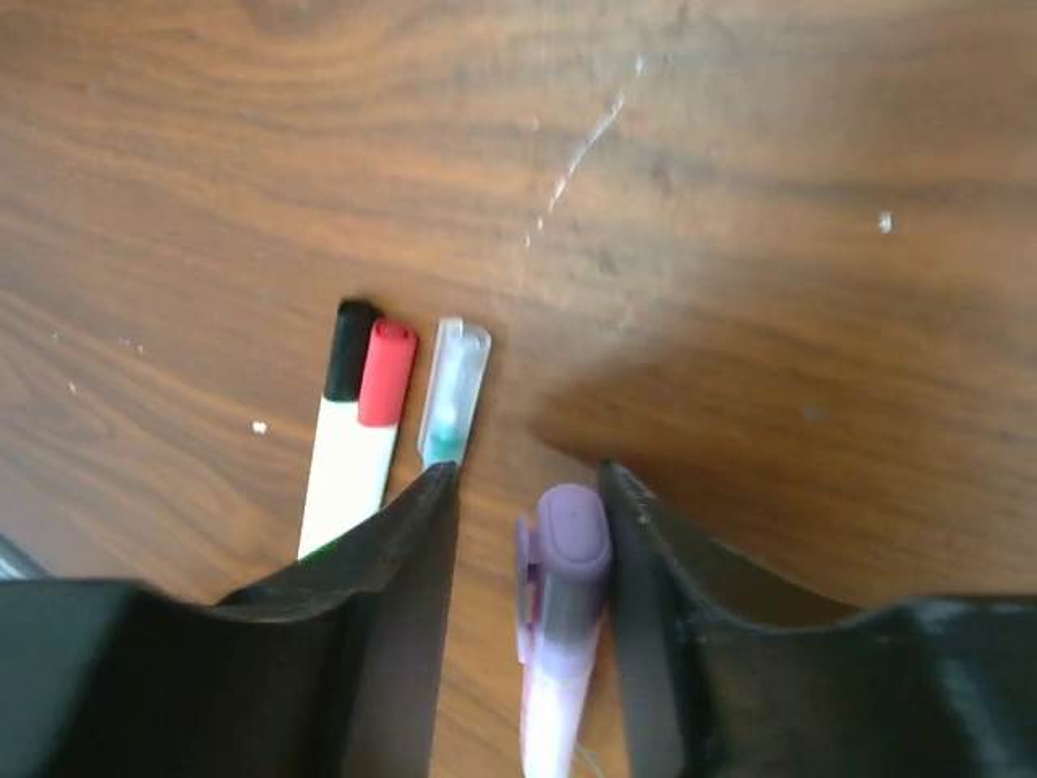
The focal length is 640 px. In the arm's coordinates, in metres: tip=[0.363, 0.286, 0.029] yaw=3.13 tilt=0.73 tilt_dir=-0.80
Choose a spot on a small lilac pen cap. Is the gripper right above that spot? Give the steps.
Small lilac pen cap: pixel (563, 558)
Spot straight below the gripper: (559, 449)
Gap right in the picture ≈ 0.022 m
Gap up in the picture ≈ -0.002 m
Picture right, in the arm's axes = (cos(yaw), sin(yaw)) = (cos(3.13), sin(3.13)) = (-1.000, 0.012)
Picture up, in the arm's axes = (-sin(yaw), cos(yaw)) = (-0.012, -1.000)
Move = gap right × picture right + gap up × picture up = 0.022 × (-1.000, 0.012) + (-0.002) × (-0.012, -1.000) = (-0.022, 0.002) m
Target = tip + move = (0.363, 0.286) + (-0.022, 0.002) = (0.341, 0.288) m
Distance to move = √((-0.022)² + 0.002²) = 0.022 m
Lined up (within 0.02 m)? 0.022 ≥ 0.02, so no
